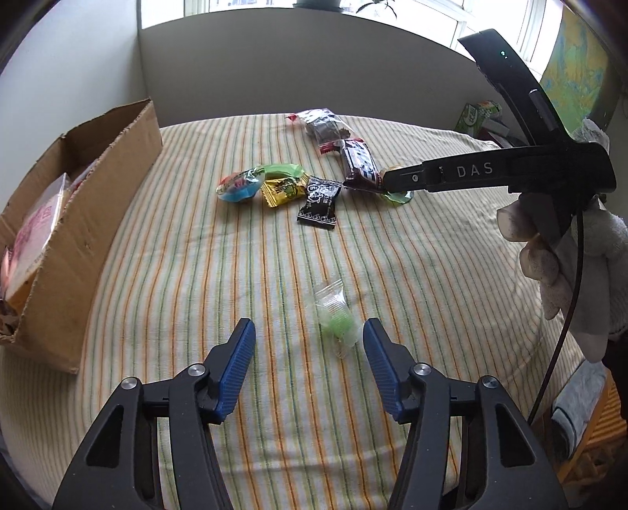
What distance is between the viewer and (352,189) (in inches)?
8.08

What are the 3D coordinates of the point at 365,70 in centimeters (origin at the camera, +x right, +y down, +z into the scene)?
(17.0, -57.6, 55.0)

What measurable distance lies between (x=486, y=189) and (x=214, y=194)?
1.072 feet

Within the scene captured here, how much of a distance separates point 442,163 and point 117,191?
0.23 m

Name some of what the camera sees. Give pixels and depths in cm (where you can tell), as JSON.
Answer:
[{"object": "open brown cardboard box", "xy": [79, 219]}, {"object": "clear plastic wrapper", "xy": [337, 319]}, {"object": "striped yellow-and-green tablecloth", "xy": [235, 274], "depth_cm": 14.6}]

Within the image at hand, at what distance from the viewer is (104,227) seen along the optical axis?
13.1 cm

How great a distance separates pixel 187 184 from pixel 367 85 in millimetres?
689

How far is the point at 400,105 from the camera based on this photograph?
66.2 centimetres

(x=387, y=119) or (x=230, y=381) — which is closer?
(x=230, y=381)

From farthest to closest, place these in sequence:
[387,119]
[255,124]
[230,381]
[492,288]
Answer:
[387,119], [255,124], [492,288], [230,381]

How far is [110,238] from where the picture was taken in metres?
0.14

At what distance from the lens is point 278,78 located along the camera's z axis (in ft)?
1.78

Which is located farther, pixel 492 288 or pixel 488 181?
pixel 492 288

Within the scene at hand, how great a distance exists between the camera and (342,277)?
153 mm

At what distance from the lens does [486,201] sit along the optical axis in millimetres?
234

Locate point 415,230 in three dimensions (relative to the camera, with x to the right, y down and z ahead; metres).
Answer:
(0.090, -0.026, 0.189)

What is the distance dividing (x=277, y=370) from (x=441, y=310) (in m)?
0.11

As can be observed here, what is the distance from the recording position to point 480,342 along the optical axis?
0.440 feet
